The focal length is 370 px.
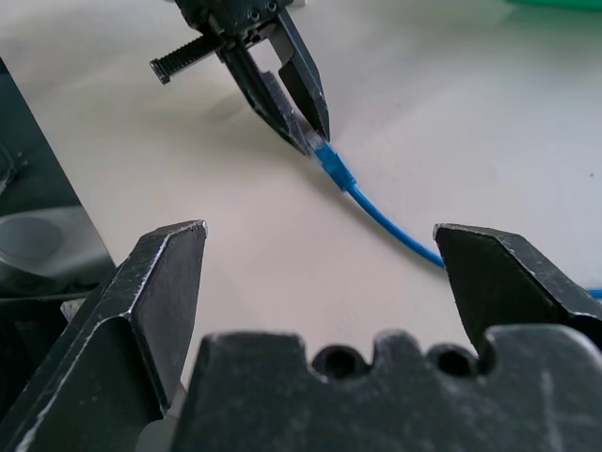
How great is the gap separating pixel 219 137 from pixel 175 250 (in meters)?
0.16

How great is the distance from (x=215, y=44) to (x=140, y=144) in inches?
3.25

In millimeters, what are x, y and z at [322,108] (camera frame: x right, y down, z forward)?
(15, -65, 208)

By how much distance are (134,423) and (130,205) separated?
0.575ft

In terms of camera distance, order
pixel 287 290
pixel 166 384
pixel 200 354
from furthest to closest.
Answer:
pixel 287 290, pixel 166 384, pixel 200 354

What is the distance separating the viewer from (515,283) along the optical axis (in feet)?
0.22

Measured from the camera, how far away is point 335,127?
220 millimetres

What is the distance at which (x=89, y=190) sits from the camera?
8.96 inches

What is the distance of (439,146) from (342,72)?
7.8cm

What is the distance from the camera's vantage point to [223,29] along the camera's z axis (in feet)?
0.61

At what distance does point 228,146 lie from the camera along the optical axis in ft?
0.73

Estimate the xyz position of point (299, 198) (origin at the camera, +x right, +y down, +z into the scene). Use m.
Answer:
(0.002, -0.015, 0.204)

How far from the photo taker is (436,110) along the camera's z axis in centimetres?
21.8

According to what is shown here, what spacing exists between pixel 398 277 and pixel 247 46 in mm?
144

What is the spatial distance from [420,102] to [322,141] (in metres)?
0.07

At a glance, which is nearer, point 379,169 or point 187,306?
point 187,306

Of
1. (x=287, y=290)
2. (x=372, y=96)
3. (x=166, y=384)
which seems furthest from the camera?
(x=372, y=96)

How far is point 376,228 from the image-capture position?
19.2 cm

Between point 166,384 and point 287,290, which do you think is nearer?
point 166,384

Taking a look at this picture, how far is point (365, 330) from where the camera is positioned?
6.74 inches

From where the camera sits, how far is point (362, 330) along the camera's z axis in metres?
0.17

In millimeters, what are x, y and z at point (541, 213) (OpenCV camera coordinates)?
(123, -6, 185)

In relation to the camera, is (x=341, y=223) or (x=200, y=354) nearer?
(x=200, y=354)
